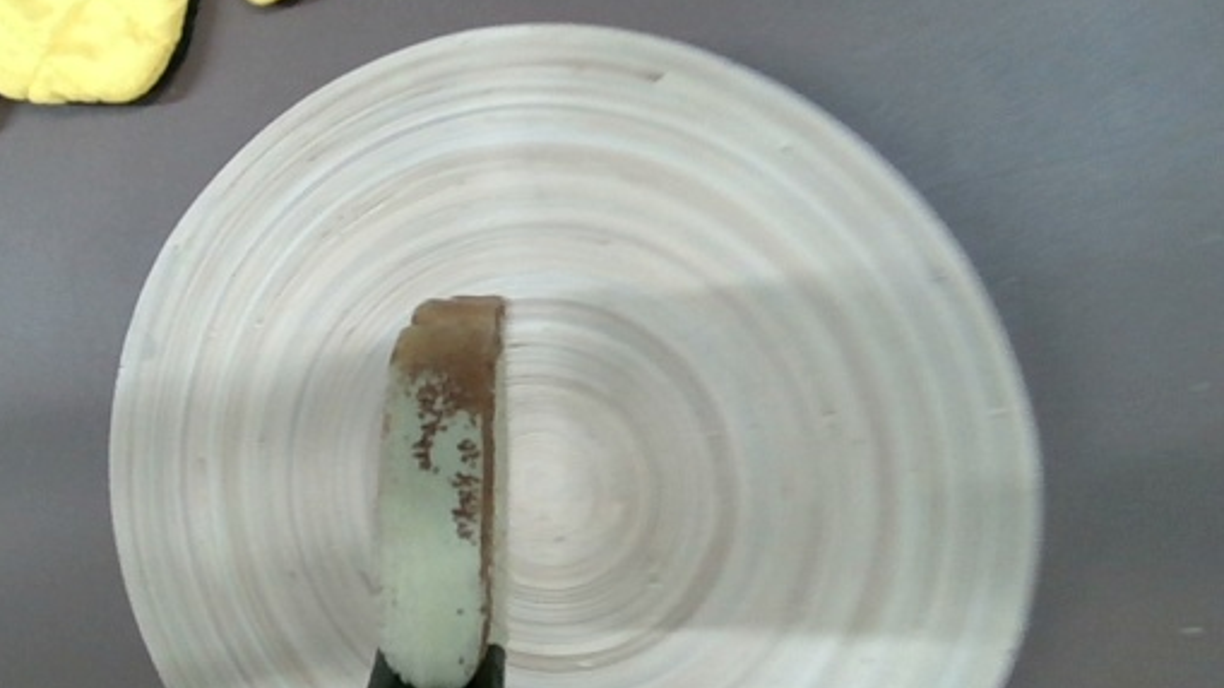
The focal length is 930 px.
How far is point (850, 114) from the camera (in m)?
0.310
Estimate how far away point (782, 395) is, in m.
0.305
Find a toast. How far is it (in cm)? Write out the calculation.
Pixel: (441, 523)
Endpoints: (376, 501), (503, 501)
Span in the image = 503 − 376 = 127 px
Physical span ≈ 1.9 cm
Depth = focal length × physical span / span in the image = 930 × 1.9 / 127 = 13.9 cm
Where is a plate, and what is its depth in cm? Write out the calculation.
Pixel: (761, 499)
Endpoints: (118, 372), (1040, 479)
Span in the image = √((1040 − 118)² + (479 − 372)²) = 928 px
Physical span ≈ 29.8 cm
Depth = focal length × physical span / span in the image = 930 × 29.8 / 928 = 29.9 cm
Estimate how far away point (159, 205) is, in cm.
36.5
